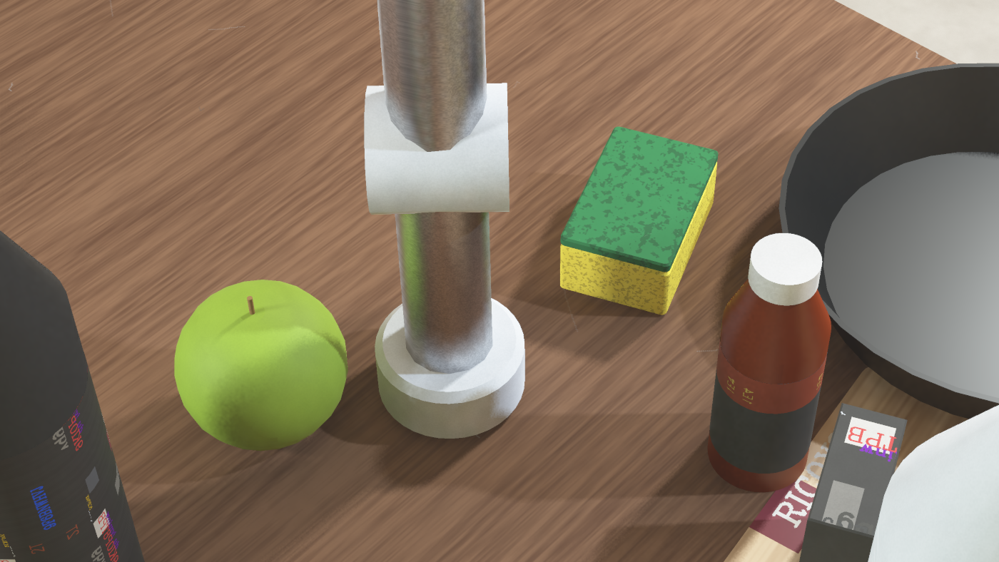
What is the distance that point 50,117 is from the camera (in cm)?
103.0

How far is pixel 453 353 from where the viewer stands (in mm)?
843

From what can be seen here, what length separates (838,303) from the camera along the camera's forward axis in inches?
36.23

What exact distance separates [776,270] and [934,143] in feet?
0.89

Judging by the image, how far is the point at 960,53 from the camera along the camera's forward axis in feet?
8.17

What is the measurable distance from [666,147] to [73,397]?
1.238 feet

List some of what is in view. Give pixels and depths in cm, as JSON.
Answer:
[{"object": "sponge", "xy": [638, 220], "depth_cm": 91.4}]

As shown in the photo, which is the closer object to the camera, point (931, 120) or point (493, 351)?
point (493, 351)

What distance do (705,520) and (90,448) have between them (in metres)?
0.29

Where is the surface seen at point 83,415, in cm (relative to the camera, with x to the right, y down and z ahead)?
(-16.2, 5.2, 70.3)

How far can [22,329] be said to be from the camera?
2.151ft

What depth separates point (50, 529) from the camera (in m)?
0.72

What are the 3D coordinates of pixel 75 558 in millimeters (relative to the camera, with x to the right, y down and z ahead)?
(-175, 114, 742)

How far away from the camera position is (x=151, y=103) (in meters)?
1.04

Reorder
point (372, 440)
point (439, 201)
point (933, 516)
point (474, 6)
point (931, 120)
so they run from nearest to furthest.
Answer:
1. point (933, 516)
2. point (474, 6)
3. point (439, 201)
4. point (372, 440)
5. point (931, 120)

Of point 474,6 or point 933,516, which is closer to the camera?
point 933,516

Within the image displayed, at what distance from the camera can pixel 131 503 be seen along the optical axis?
849 millimetres

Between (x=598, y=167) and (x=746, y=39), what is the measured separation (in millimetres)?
179
